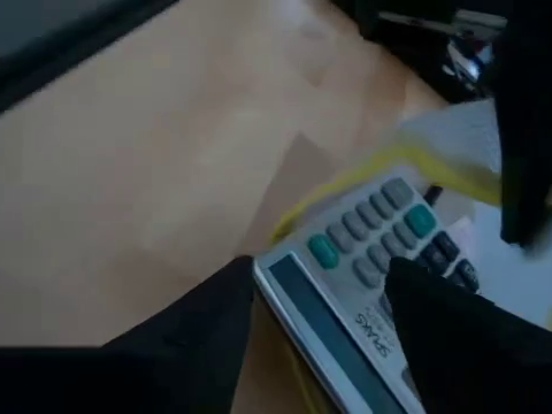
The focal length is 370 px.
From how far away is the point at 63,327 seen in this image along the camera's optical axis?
0.138 metres

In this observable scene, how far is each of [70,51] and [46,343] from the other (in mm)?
152

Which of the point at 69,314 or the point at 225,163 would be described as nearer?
the point at 69,314

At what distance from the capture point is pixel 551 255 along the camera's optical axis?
14.2 centimetres

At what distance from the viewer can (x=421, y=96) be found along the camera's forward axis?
0.424m

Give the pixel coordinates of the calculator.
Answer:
(355, 282)

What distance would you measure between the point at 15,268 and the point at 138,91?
0.116 m

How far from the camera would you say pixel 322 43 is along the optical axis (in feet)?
1.184

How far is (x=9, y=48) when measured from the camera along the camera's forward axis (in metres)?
0.181

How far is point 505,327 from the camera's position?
6.4 centimetres

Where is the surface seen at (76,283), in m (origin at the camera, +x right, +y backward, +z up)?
(-0.078, -0.147, -0.030)

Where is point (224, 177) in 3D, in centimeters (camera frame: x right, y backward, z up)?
(-2.9, -21.3, 1.7)

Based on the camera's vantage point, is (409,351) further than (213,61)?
No

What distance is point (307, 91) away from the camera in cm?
30.3

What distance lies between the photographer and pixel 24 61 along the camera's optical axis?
7.20 inches

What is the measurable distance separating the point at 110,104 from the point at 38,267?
9.5 centimetres

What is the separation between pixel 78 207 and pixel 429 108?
15.00 inches

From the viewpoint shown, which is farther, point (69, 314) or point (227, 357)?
point (69, 314)
